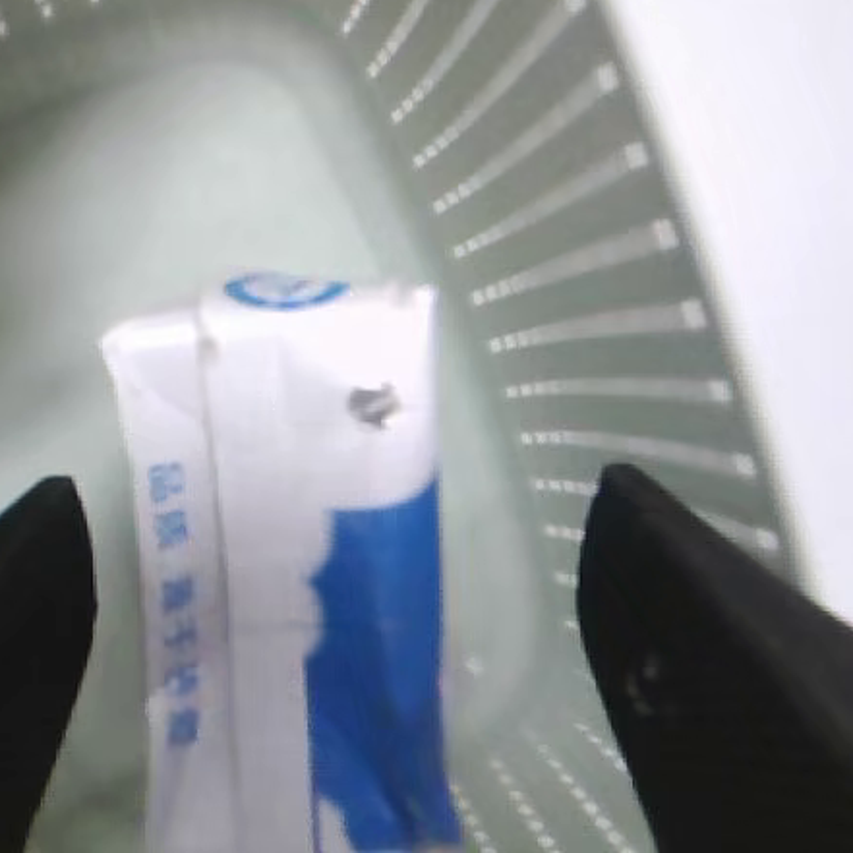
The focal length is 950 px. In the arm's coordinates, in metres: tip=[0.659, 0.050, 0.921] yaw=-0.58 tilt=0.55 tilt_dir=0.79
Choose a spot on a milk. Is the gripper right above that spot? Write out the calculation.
Milk: pixel (283, 507)
Going straight down, the gripper lands at: (344, 552)
Offset right in the image ≈ -0.009 m
Offset up in the image ≈ 0.006 m
Image right, in the arm's axes = (cos(yaw), sin(yaw)) = (cos(-0.58), sin(-0.58)) = (0.836, -0.548)
Image up, in the arm's axes = (-sin(yaw), cos(yaw)) = (0.548, 0.836)
Move = offset right × image right + offset up × image up = -0.009 × (0.836, -0.548) + 0.006 × (0.548, 0.836) = (-0.004, 0.010) m
Goal = tip + move = (0.659, 0.050) + (-0.004, 0.010) = (0.655, 0.060) m
Length of the move = √((-0.004)² + 0.010²) = 0.011 m
Lined up (within 0.02 m)? 0.011 < 0.02, so yes
